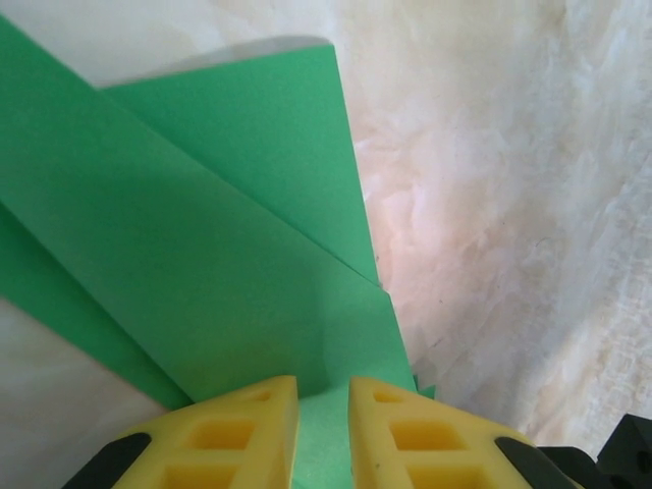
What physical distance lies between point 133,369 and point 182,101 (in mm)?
47

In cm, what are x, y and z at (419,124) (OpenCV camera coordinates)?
(2.6, -3.3, 10.6)

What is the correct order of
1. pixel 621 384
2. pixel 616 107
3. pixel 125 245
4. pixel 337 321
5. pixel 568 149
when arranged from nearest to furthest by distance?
pixel 125 245 → pixel 337 321 → pixel 568 149 → pixel 616 107 → pixel 621 384

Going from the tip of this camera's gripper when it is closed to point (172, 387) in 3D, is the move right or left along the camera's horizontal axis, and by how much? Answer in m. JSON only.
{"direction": "left", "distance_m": 0.028}

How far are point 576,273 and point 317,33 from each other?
0.599 feet

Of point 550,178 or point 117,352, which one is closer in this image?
point 117,352

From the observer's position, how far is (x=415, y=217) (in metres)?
0.11

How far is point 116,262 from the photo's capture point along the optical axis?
6.3 cm

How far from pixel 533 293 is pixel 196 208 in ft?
0.51

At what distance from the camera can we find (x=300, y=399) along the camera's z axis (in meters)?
0.09

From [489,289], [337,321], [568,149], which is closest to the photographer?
[337,321]

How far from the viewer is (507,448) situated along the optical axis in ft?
0.20

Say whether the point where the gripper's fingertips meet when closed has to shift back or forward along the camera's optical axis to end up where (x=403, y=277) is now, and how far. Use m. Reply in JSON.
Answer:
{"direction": "forward", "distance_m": 0.020}

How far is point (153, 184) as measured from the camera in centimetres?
6.4

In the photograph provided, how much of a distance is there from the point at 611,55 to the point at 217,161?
196 millimetres

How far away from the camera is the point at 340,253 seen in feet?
0.31

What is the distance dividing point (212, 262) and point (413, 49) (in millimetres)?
72

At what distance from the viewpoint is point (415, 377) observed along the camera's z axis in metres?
0.13

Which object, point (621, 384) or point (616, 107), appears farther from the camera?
point (621, 384)

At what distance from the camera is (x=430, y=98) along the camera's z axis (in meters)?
0.11

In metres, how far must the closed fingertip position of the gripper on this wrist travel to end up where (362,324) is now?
0.02

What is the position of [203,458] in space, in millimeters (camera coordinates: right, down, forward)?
(-17, 31, 58)

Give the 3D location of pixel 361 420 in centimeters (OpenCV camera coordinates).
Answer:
(0.7, 3.0, 7.0)

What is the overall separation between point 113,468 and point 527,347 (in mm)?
173

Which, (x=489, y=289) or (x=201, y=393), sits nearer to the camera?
(x=201, y=393)

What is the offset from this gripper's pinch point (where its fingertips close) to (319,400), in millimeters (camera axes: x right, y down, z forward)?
(-1, 2, 1)

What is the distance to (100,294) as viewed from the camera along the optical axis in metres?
0.06
